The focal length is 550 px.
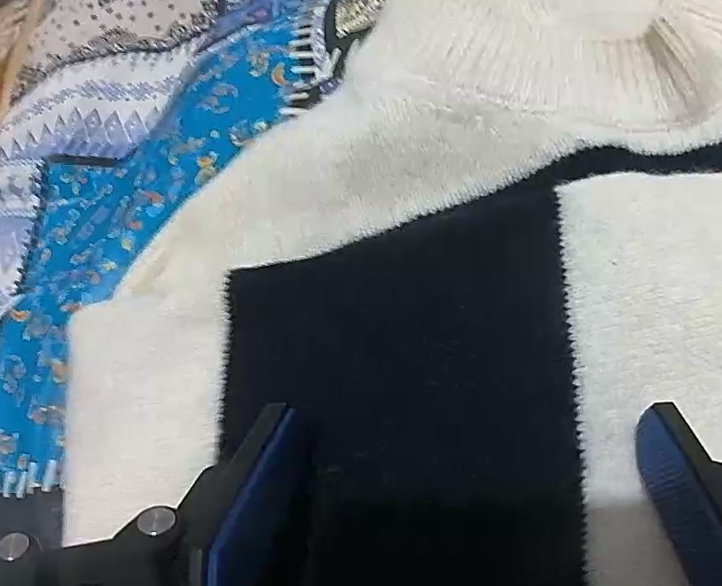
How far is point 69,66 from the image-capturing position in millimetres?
401

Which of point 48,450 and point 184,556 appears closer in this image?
point 184,556

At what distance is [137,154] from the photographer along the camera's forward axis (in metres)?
0.353

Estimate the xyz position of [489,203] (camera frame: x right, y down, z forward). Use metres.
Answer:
(0.037, -0.026, 0.155)

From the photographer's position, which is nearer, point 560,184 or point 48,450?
point 560,184

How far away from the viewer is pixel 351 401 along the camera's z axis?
0.457ft

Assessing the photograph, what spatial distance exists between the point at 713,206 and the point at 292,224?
133mm

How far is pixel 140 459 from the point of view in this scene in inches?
6.04

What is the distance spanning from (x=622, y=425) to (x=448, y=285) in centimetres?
5.9

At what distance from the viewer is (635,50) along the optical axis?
0.161m

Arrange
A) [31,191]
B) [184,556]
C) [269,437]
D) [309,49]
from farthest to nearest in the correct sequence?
[31,191] → [309,49] → [269,437] → [184,556]

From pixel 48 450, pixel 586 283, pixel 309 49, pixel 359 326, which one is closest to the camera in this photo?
pixel 586 283

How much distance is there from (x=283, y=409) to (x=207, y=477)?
26mm

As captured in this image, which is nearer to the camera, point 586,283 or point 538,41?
point 586,283

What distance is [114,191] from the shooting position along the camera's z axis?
1.135ft

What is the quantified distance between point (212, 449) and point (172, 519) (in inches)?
2.68

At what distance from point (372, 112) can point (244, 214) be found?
57 millimetres

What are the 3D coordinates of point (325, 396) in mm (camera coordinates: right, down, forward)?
(-10, 27, 143)

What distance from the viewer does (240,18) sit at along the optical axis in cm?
36.4

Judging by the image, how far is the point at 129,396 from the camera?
0.167 m

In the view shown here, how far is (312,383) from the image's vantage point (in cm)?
14.7

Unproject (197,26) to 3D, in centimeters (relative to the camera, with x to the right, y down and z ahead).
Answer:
(-14.9, -22.1, 41.2)

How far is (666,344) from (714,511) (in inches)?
2.24
